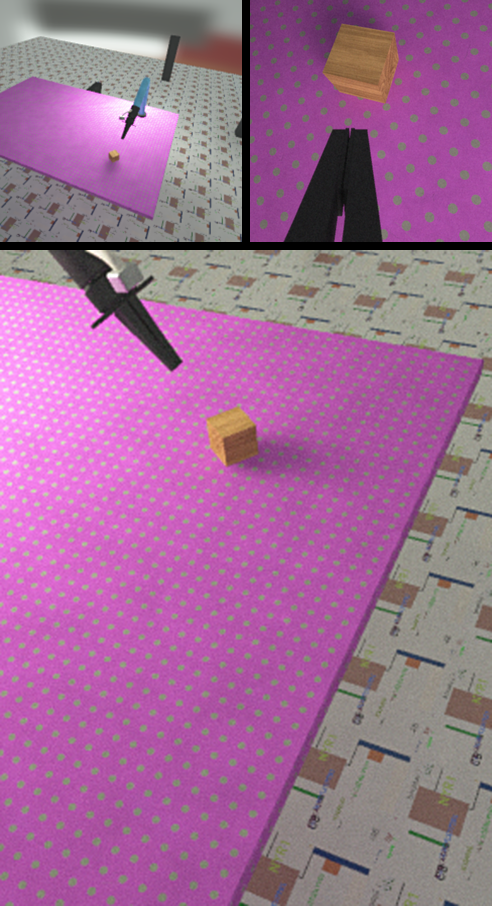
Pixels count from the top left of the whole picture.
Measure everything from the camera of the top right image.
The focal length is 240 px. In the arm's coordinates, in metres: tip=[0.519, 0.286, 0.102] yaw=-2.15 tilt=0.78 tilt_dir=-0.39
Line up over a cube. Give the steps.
Cube: at (362, 62)
Going straight down, the gripper lands at: (380, 157)
Gap right in the image ~ -0.007 m
Gap up in the image ~ 0.072 m
Image right, in the arm's axes = (cos(yaw), sin(yaw)) = (cos(-2.15), sin(-2.15)) = (-0.547, -0.837)
Image up, in the arm's axes = (-sin(yaw), cos(yaw)) = (0.837, -0.547)
Move = gap right * image right + gap up * image up = -0.007 * (-0.547, -0.837) + 0.072 * (0.837, -0.547) = (0.064, -0.034) m
New position = tip + move = (0.519, 0.286) + (0.064, -0.034) = (0.583, 0.252) m
Distance to move = sqrt(0.064**2 + (-0.034)**2) = 0.072 m
Lined up already (within 0.02 m)? 0.072 >= 0.02, so no
